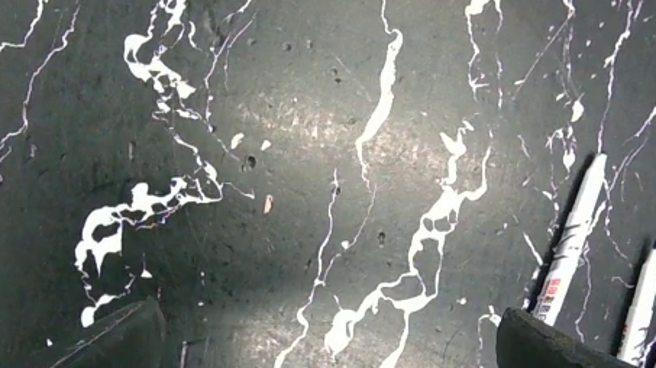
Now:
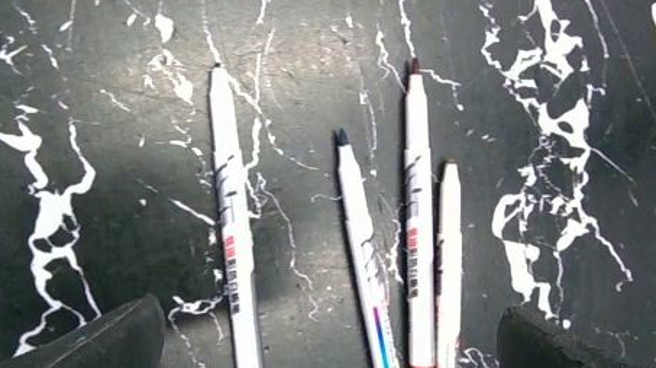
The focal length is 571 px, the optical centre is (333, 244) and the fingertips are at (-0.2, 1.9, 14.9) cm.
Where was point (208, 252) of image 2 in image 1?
[528, 283]
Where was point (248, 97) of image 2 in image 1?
[606, 184]
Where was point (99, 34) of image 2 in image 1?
[536, 96]
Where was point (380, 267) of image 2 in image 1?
[636, 354]
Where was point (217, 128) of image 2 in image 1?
[582, 196]
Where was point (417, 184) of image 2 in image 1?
out of view
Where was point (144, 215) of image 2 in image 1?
[501, 235]
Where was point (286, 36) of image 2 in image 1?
[648, 153]
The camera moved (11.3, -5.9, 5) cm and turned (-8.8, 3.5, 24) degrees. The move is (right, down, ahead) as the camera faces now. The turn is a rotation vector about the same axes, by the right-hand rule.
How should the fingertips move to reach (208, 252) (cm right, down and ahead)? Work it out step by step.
In image 1: (528, 283)
Lens distortion: small
Without the rotation = (528, 283) rotated by (8.8, -3.5, -24) degrees = (474, 123)
Parallax in x = 474 − 208 = 266 px
Pixels from centre = 474 − 333 = 141 px
Depth = (focal length × move right − pixels from centre × move ahead) ÷ parallax = (571 × 11.3 − 141 × 5) ÷ 266 = (6452.3 − 705) ÷ 266 = 5747.3 ÷ 266 = 21.6 cm
Right of the camera = (x − centre x) × depth ÷ focal length = (208 − 333) × 21.6 ÷ 571 = -4.7 cm
Down from the camera = (y − centre y) × depth ÷ focal length = (252 − 244) × 21.6 ÷ 571 = 0.3 cm
From the fingertips = (right, down, depth) − fingertips = (-4.7, 0.3, 21.6) − (-0.2, 1.9, 14.9) = (-4.5, -1.6, 6.7) cm
Between the fingers? no
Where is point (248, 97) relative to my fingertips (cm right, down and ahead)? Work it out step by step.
In image 1: (606, 184)
Lens distortion: small
Without the rotation = (606, 184) rotated by (8.8, -3.5, -24) degrees = (509, -4)
Parallax in x = 509 − 248 = 261 px
Pixels from centre = 509 − 333 = 176 px
Depth = (focal length × move right − pixels from centre × move ahead) ÷ parallax = (571 × 11.3 − 176 × 5) ÷ 261 = (6452.3 − 880) ÷ 261 = 5572.3 ÷ 261 = 21.3 cm
Right of the camera = (x − centre x) × depth ÷ focal length = (248 − 333) × 21.3 ÷ 571 = -3.2 cm
Down from the camera = (y − centre y) × depth ÷ focal length = (97 − 244) × 21.3 ÷ 571 = -5.5 cm
From the fingertips = (right, down, depth) − fingertips = (-3.2, -5.5, 21.3) − (-0.2, 1.9, 14.9) = (-3.0, -7.4, 6.4) cm
Between the fingers? no
